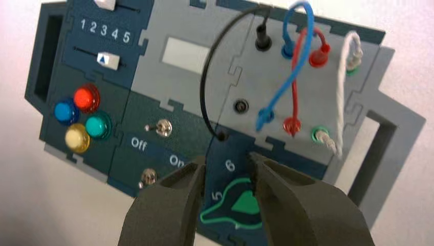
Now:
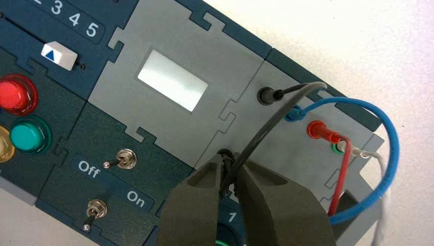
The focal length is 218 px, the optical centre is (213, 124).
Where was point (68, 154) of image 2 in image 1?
[123, 135]
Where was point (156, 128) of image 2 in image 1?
[182, 97]
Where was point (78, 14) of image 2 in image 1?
[117, 29]
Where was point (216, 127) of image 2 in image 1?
[228, 83]
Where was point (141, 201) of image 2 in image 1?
[181, 162]
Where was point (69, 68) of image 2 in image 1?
[115, 68]
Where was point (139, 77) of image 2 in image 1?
[163, 60]
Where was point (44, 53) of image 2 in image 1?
[99, 59]
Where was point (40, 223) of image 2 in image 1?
[117, 220]
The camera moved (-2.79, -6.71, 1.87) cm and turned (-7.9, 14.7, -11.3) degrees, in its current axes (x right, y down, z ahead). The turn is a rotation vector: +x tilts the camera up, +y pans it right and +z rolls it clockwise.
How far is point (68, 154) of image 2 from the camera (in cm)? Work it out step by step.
In image 1: (123, 135)
Lens distortion: small
Corrected for the turn = (123, 135) rotated by (7.9, -14.7, 11.3) degrees = (50, 77)
Parallax in y = 77 - 154 = -77 px
Pixels from centre = 77 - 124 = -47 px
Depth = (focal length · move down - pixels from centre · move ahead) / parallax = (218 · (-6.71) - (-47) · 1.87) / (-77) = (-1462.78 - (-87.89)) / (-77) = -1374.89 / (-77) = 17.9 cm
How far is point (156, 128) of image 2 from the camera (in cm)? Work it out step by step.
In image 1: (182, 97)
Lens distortion: small
Corrected for the turn = (182, 97) rotated by (7.9, -14.7, 11.3) degrees = (130, 51)
Parallax in y = 51 - 128 = -77 px
Pixels from centre = 51 - 124 = -73 px
Depth = (focal length · move down - pixels from centre · move ahead) / parallax = (218 · (-6.71) - (-73) · 1.87) / (-77) = (-1462.78 - (-136.51)) / (-77) = -1326.27 / (-77) = 17.2 cm
